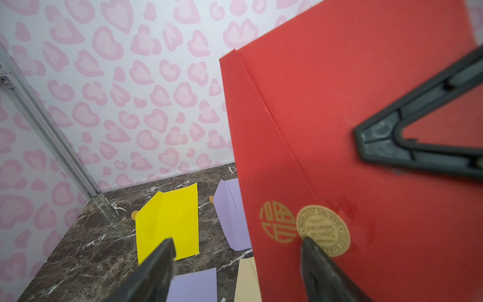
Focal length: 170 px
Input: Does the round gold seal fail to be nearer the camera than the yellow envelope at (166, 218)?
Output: no
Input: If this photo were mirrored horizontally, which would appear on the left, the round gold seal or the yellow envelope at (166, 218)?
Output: the round gold seal
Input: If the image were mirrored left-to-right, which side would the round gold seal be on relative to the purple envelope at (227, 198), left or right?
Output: left
